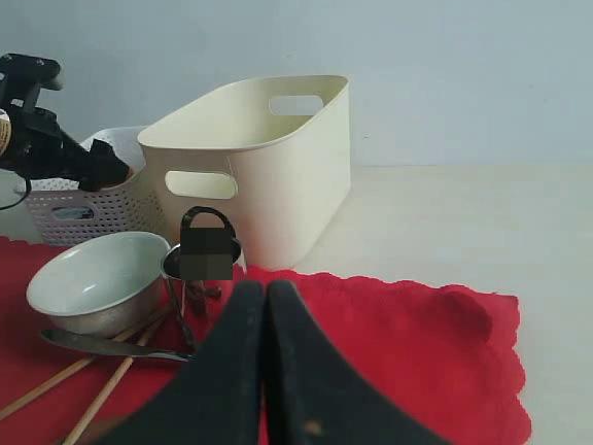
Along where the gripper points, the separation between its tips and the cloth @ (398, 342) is 19 centimetres.
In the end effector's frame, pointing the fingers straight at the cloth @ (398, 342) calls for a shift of 10 centimetres to the right and 16 centimetres down.
